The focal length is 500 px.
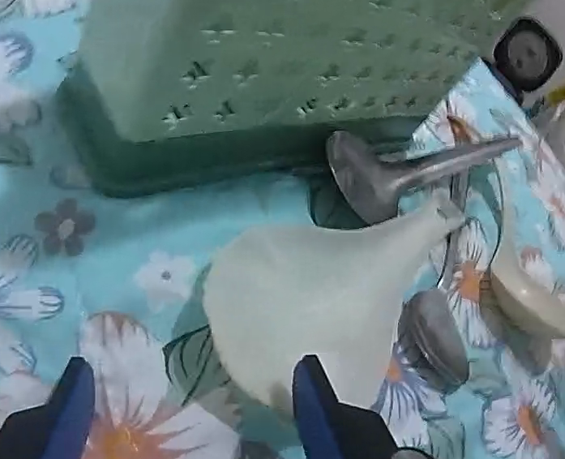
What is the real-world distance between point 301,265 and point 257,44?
0.073 metres

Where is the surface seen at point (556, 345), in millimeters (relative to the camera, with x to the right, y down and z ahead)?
(151, 60, 236)

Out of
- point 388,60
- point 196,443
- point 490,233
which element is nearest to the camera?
point 196,443

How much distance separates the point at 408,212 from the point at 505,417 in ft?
0.332

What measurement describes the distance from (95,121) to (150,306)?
0.063 meters

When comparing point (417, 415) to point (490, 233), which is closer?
point (417, 415)

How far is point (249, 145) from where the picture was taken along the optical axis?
0.587ft

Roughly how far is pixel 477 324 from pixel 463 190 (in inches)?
3.36

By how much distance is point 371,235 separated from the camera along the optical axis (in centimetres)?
18.8

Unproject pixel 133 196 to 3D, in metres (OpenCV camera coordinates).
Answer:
(-0.047, -0.011, 0.152)

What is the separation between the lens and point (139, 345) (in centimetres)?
12.7

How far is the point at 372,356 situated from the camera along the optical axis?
16.1 centimetres

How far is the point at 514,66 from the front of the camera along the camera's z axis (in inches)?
66.64

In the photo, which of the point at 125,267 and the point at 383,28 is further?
the point at 383,28

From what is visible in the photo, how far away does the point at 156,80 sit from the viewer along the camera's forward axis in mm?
125

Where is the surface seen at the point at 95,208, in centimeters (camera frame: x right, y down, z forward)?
(-5.6, -0.7, 14.3)

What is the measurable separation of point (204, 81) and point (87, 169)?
0.049 meters

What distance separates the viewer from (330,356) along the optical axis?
6.00 inches

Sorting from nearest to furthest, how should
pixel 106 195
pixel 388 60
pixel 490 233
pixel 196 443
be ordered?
pixel 196 443, pixel 106 195, pixel 388 60, pixel 490 233

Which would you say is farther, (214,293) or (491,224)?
(491,224)

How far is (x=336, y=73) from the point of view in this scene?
171mm

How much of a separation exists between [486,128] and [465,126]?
30 millimetres

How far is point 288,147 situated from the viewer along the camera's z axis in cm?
19.6
